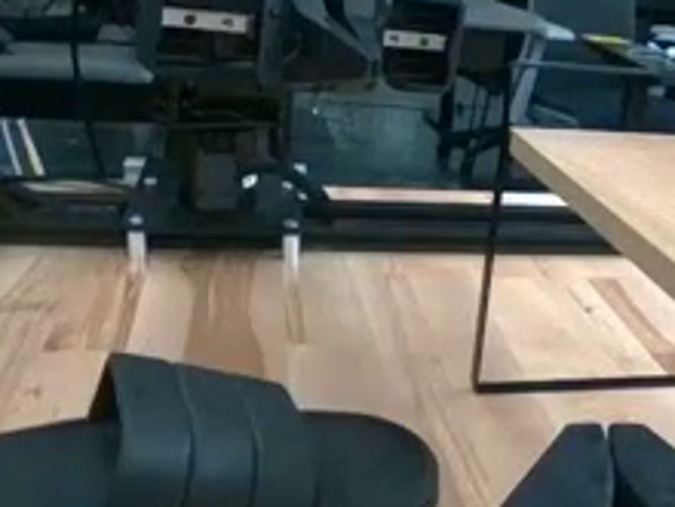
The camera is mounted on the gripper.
What depth would a depth sensor at the camera report for point (642, 7)?
a: 1.898 m
b: 3.721 m
b
Tell me the distance from the viewpoint to point (53, 490).
a: 1.174 m
b: 2.032 m
c: 0.678 m
d: 0.392 m
d
Tell me which of point (464, 210) and point (200, 493) is more distant from the lens.
a: point (200, 493)
b: point (464, 210)
b
What's the depth of point (250, 499) in this frame?
a: 0.365 m
b: 0.173 m
c: 0.771 m
a
please estimate depth for point (10, 327)
a: 0.343 m
b: 0.605 m
c: 0.111 m
d: 0.195 m
b
From where this photo was taken, how far away is point (639, 222)?
a: 0.346 m
b: 0.228 m
a
How far is point (642, 7) from point (639, 222)?
a: 1.168 m
b: 6.487 m
c: 3.663 m
d: 2.068 m
c
